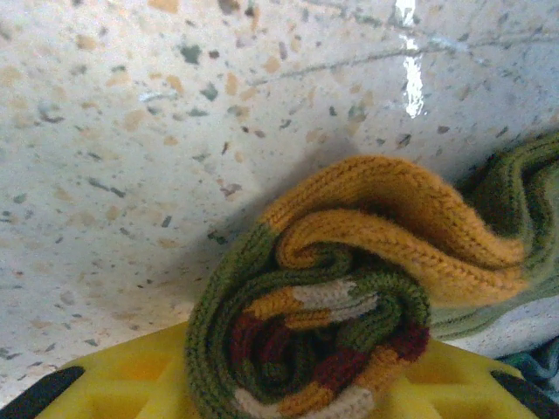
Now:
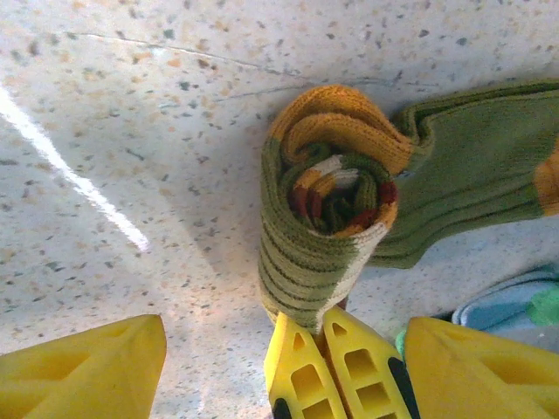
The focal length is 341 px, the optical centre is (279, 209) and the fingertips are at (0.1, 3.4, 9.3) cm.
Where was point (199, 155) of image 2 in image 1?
[225, 183]
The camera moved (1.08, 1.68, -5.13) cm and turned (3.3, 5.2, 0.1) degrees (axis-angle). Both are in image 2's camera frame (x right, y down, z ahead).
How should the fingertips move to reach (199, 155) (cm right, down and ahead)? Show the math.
In image 1: (225, 183)
Lens distortion: small
Corrected for the turn = (225, 183) rotated by (-3.3, -5.2, -0.1) degrees = (193, 203)
Parallax in y = 203 − 155 = 48 px
Pixels from centre = 203 − 209 = -6 px
Depth = (focal length × move down − pixels from centre × move ahead) ÷ parallax = (341 × 1.68 − (-6) × (-5.13)) ÷ 48 = (572.88 − 30.78) ÷ 48 = 542.1 ÷ 48 = 11.3 cm
Right of the camera = (x − centre x) × depth ÷ focal length = (199 − 279) × 11.3 ÷ 341 = -2.7 cm
Down from the camera = (y − centre y) × depth ÷ focal length = (155 − 209) × 11.3 ÷ 341 = -1.8 cm
Offset = (right, down, depth) − fingertips = (-2.7, -1.8, 11.3) − (0.1, 3.4, 9.3) = (-2.8, -5.2, 2.0) cm
Is that point where the fingertips would close? no
